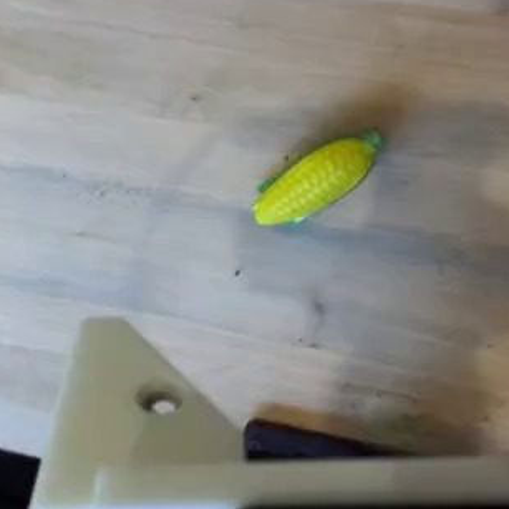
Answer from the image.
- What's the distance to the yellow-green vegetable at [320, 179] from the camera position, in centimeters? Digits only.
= 36.8
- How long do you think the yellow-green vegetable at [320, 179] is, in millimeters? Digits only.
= 93
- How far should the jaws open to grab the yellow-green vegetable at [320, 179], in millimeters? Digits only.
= 35
